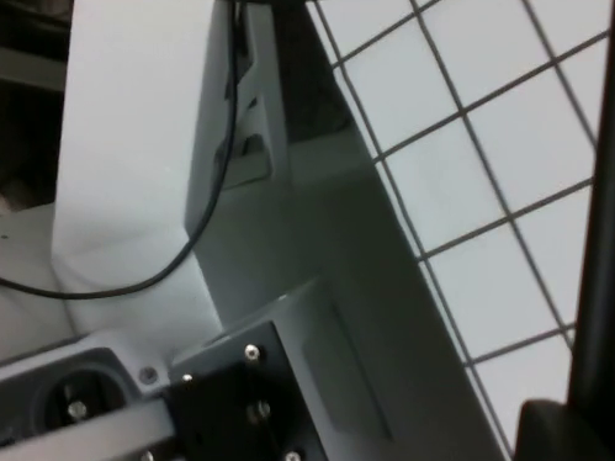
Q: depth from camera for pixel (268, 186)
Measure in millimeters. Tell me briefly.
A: About 521mm.
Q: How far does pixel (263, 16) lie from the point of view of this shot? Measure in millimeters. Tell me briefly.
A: The depth is 401mm.
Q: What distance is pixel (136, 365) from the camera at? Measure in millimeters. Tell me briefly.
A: 409mm or so.
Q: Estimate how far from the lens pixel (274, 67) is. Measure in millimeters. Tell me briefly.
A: I'd say 431mm.
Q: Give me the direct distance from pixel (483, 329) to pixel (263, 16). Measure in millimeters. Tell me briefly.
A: My estimate is 211mm.
